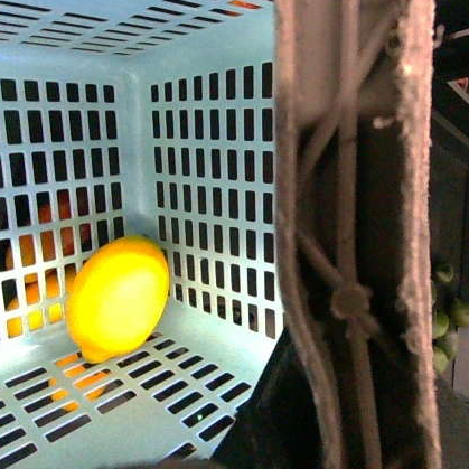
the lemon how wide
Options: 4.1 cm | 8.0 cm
8.0 cm
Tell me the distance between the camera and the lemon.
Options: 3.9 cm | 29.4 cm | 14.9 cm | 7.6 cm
29.4 cm
